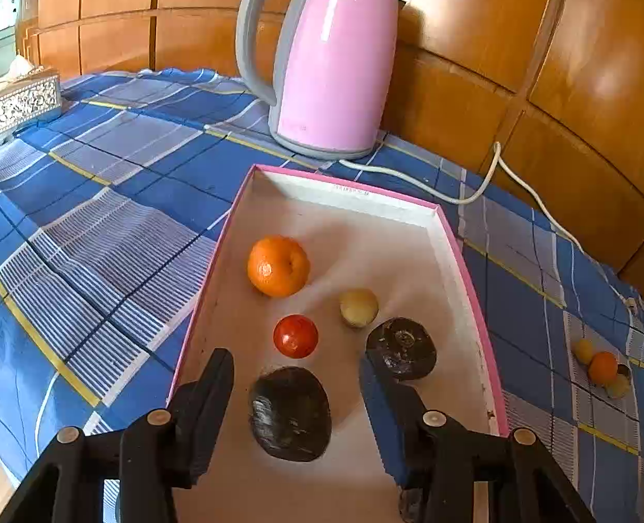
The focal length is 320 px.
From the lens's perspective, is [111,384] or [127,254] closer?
[111,384]

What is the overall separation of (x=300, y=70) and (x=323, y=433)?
339mm

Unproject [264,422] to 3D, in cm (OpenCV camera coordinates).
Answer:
(-2.5, 7.2, 12.8)

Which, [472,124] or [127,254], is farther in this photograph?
[472,124]

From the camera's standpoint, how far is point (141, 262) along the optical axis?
0.21 m

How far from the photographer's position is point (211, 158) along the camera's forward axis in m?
0.33

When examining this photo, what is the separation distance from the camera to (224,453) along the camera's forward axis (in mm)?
137

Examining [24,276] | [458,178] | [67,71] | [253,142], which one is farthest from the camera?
[67,71]

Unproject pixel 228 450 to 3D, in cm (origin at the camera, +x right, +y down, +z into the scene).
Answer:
(-4.7, 9.8, 13.9)

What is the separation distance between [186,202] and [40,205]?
16.7 centimetres

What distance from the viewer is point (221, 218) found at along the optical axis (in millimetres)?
265

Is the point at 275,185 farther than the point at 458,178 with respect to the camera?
No

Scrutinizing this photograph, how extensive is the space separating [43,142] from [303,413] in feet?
1.66

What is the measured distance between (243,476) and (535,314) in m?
0.32

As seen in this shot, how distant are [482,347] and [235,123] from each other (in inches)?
15.83

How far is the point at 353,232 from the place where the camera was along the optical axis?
282 millimetres

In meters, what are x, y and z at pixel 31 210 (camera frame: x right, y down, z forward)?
(-0.289, -0.056, 0.217)

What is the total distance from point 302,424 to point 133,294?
144 mm

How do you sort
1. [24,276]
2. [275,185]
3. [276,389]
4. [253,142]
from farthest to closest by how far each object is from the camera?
[253,142]
[275,185]
[24,276]
[276,389]

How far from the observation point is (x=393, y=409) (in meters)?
0.08

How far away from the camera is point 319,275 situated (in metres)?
0.24

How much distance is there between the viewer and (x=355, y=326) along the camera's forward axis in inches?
8.09

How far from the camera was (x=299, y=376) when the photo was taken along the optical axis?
0.15 m
